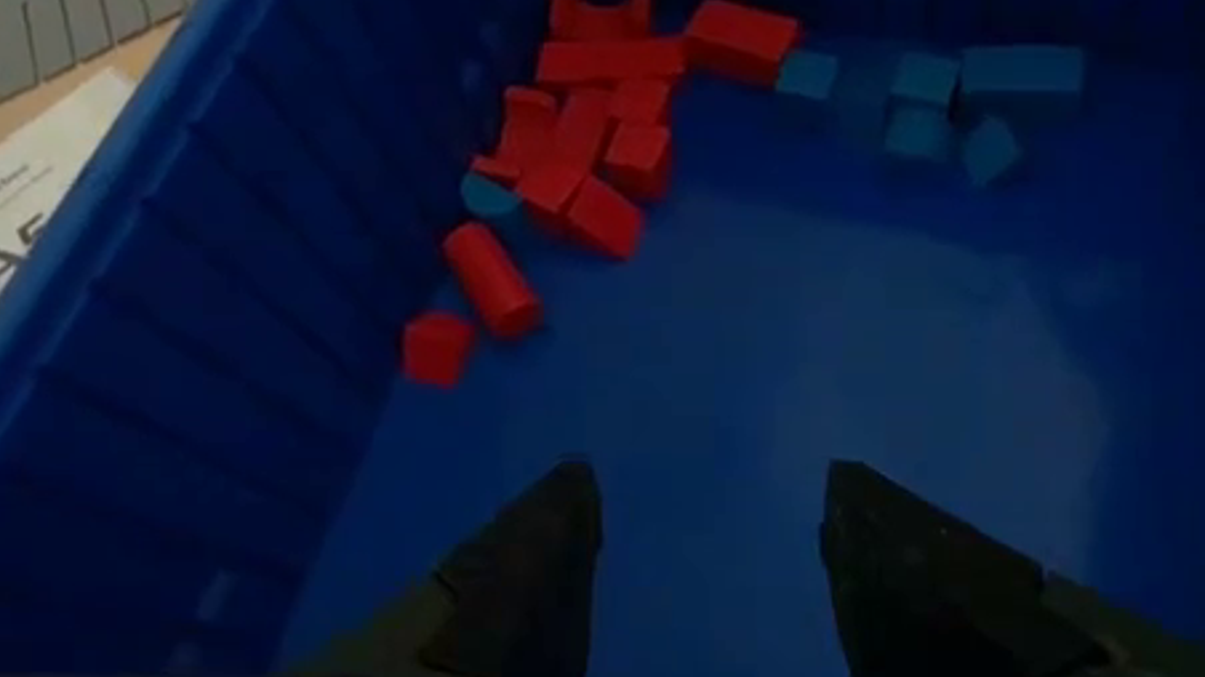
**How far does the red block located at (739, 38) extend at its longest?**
Approximately 60 mm.

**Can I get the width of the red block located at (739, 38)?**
39 mm

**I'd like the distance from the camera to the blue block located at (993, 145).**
Approximately 446 mm.

